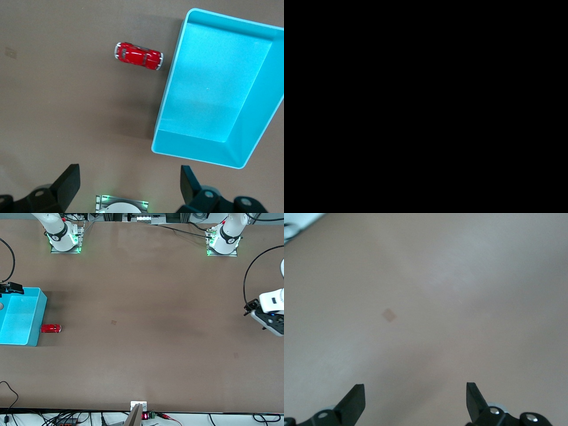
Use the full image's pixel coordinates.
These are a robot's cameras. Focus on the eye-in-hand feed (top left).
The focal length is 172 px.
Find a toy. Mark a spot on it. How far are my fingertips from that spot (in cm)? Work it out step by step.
Where the fingertips would meet: pixel (131, 169), depth ≈ 16.4 cm
Toy: pixel (139, 56), depth ≈ 40.1 cm
Ahead = object depth - fingertip depth = 40.1 - 16.4 = 23.7 cm
Right of the fingertips ≈ 0.2 cm
Down from the fingertips ≈ -17.7 cm
Total distance = √(ahead² + right² + down²) = √(23.7² + 0.2² + (-17.7)²) = 29.6 cm
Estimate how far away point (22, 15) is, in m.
0.41
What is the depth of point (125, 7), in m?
0.40
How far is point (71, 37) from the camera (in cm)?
42.5
